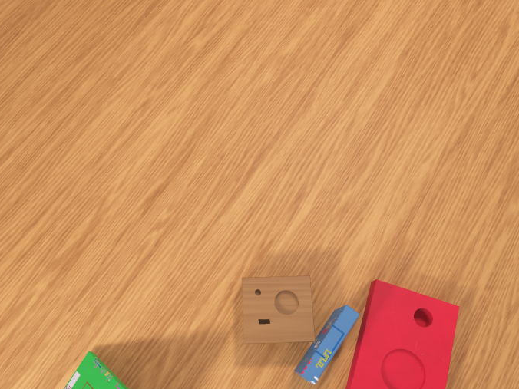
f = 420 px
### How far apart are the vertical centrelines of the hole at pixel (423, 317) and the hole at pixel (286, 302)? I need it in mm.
~128 mm

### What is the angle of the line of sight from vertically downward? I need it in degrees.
~21 degrees

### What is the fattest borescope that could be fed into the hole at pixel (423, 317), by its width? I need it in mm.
~18 mm

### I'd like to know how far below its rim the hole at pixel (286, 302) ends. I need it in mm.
~4 mm

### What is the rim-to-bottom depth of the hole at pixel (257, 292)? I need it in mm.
~4 mm

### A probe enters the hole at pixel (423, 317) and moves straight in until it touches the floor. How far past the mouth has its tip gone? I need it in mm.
~13 mm

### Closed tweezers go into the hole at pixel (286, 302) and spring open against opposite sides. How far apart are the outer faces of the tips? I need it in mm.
~22 mm

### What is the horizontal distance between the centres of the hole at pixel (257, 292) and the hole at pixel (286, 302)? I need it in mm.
~28 mm

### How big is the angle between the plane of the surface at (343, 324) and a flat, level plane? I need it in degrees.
~0 degrees

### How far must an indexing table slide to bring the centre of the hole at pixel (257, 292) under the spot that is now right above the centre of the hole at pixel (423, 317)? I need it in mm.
~155 mm

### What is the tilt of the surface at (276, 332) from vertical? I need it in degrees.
~90 degrees

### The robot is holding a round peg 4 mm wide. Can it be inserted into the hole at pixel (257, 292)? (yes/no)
yes

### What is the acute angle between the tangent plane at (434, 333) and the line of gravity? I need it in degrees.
~90 degrees

